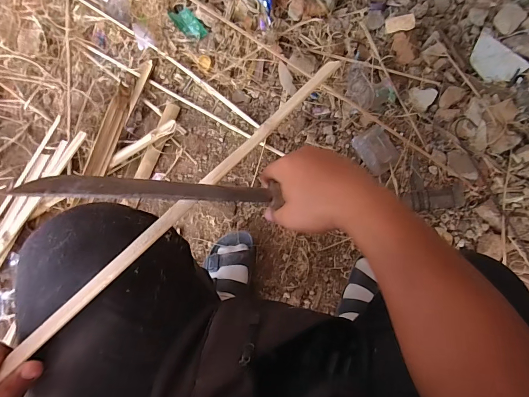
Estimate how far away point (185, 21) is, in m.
0.885
